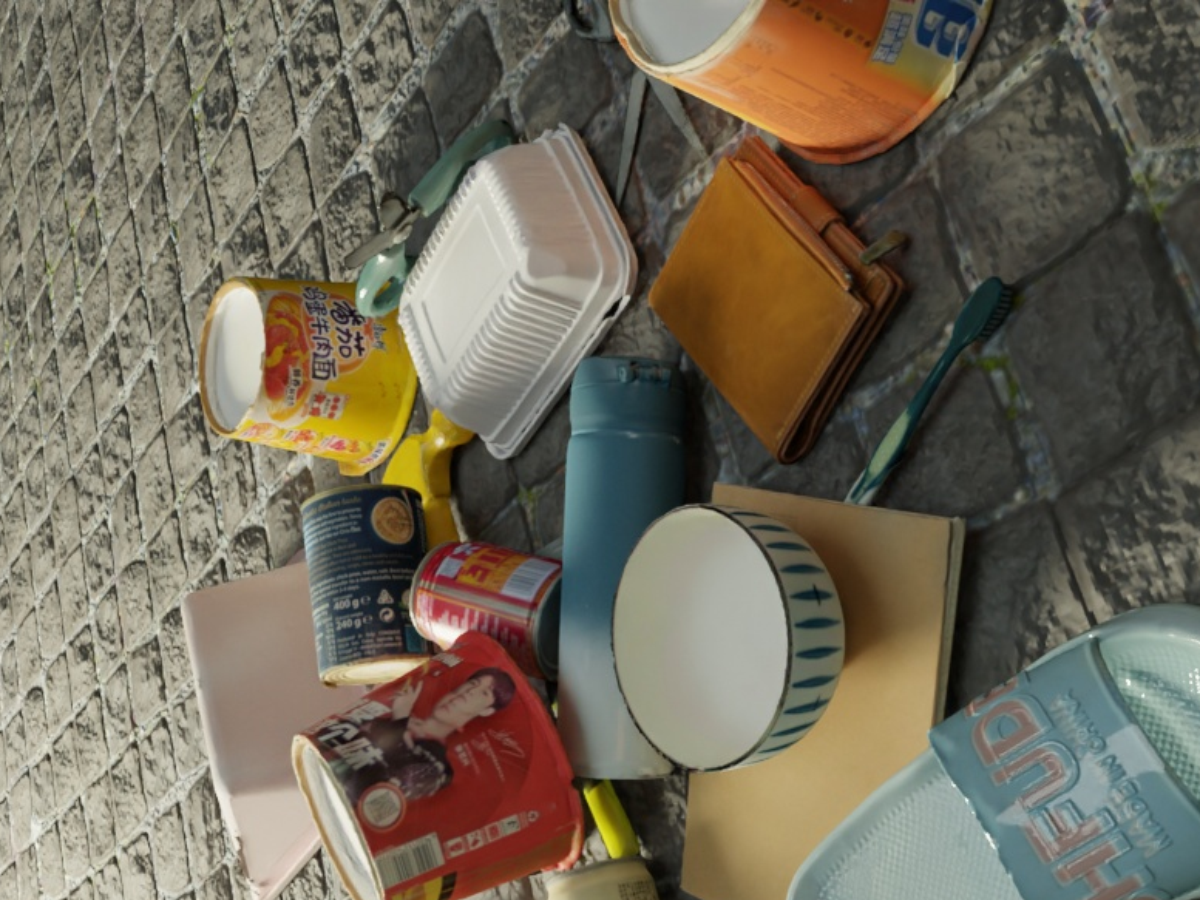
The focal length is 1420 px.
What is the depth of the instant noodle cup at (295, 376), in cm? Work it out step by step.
Edges: (198, 379), (418, 379)
Actual span parallel to the image plane ≈ 15.3 cm
Span in the image = 418 - 198 = 220 px
Distance from the camera = focal length · actual span / span in the image = 1420 · 15.3 / 220 = 98.8 cm
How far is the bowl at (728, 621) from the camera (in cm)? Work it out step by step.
Edges: (722, 506), (722, 771)
Actual span parallel to the image plane ≈ 11.8 cm
Span in the image = 771 - 506 = 265 px
Distance from the camera = focal length · actual span / span in the image = 1420 · 11.8 / 265 = 63.2 cm
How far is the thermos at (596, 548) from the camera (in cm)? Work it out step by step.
Edges: (630, 357), (612, 780)
Actual span parallel to the image plane ≈ 22.2 cm
Span in the image = √((630 - 612)² + (780 - 357)²) = 423 px
Distance from the camera = focal length · actual span / span in the image = 1420 · 22.2 / 423 = 74.5 cm
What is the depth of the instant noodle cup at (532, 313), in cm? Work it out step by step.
Edges: (595, 167), (426, 401)
Actual span parallel to the image plane ≈ 17.1 cm
Span in the image = √((595 - 426)² + (401 - 167)²) = 289 px
Distance from the camera = focal length · actual span / span in the image = 1420 · 17.1 / 289 = 84.0 cm
